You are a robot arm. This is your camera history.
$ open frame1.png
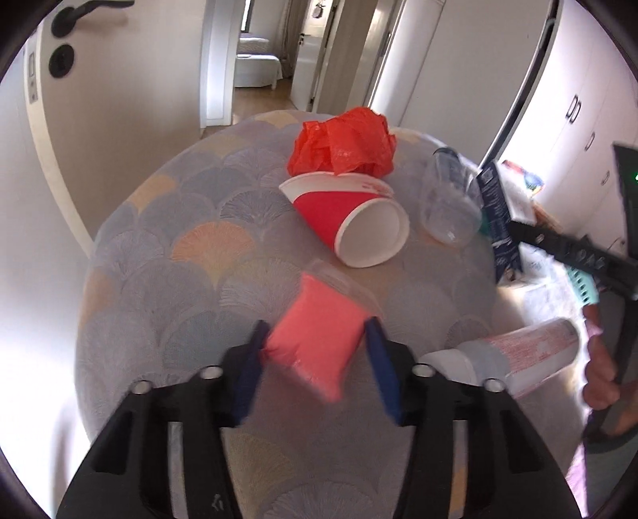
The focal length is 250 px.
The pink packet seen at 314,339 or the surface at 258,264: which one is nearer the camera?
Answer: The pink packet seen at 314,339.
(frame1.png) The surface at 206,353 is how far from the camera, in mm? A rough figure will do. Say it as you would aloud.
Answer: One hundred twelve millimetres.
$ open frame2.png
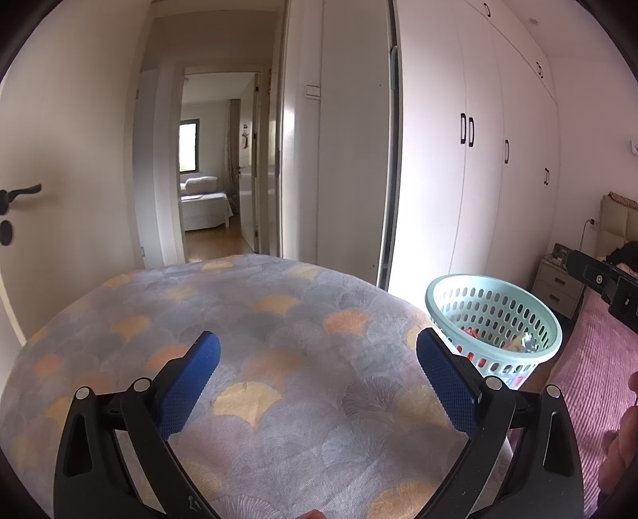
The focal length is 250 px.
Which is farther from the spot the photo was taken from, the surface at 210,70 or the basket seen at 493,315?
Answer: The surface at 210,70.
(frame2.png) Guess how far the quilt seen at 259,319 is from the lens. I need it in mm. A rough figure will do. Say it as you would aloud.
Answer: Two hundred seventy-three millimetres.
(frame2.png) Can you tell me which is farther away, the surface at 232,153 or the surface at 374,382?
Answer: The surface at 232,153.
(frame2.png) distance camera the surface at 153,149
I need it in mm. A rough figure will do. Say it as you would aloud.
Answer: One thousand six hundred fifty-five millimetres.
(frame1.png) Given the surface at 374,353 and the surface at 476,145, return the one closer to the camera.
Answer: The surface at 374,353.
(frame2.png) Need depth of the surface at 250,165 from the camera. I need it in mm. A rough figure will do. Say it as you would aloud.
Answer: Two thousand two hundred eighty-six millimetres.
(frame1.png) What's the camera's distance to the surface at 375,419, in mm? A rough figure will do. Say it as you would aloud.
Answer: One hundred eight millimetres.
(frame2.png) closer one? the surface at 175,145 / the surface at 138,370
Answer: The surface at 138,370.
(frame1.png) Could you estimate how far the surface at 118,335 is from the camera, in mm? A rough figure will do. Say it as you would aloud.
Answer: One hundred two millimetres.
